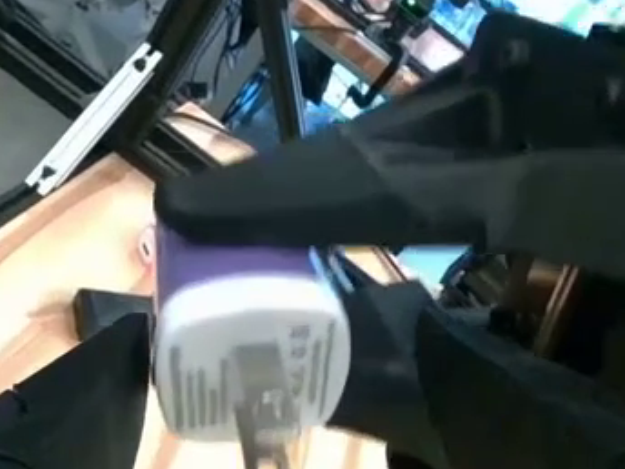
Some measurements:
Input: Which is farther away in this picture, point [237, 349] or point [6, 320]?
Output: Point [6, 320] sits farther back.
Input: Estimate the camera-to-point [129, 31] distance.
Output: It's 77.8 in away.
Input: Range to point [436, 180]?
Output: Estimated at 3.7 in.
